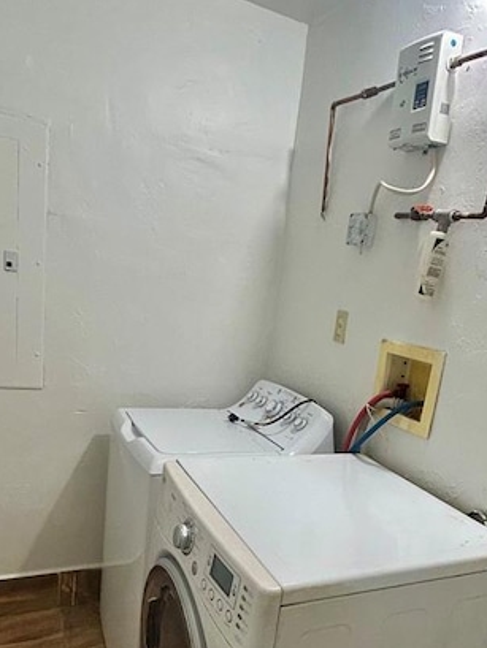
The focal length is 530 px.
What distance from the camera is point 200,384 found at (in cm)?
208

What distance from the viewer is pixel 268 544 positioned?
2.87 feet

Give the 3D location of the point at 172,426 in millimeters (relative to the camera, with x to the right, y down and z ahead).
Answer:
(-226, 349, 1691)

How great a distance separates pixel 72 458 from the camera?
6.30 feet

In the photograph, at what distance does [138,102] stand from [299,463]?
1.31m

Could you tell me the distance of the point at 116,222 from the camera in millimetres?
1921

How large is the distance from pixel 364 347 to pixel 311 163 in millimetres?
760

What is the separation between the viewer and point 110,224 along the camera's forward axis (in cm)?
191

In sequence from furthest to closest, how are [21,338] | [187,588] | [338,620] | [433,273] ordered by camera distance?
[21,338] → [433,273] → [187,588] → [338,620]

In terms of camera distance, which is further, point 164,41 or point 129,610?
point 164,41

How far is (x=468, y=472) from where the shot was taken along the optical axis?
1192mm

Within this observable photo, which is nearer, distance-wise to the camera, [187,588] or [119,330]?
[187,588]

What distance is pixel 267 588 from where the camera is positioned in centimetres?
74

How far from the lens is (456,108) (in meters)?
1.39

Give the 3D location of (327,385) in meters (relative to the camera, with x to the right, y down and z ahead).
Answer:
(0.29, 0.23, 1.77)

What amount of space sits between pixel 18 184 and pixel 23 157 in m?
0.08

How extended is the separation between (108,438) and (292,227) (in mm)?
1057

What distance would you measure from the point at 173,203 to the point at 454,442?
1275mm

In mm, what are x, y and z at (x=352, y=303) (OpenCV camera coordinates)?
(358, -48, 1707)

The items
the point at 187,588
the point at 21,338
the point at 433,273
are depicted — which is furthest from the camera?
the point at 21,338

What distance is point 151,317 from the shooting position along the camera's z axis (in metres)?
1.99

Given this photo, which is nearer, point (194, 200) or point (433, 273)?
point (433, 273)

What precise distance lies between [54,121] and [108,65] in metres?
0.25
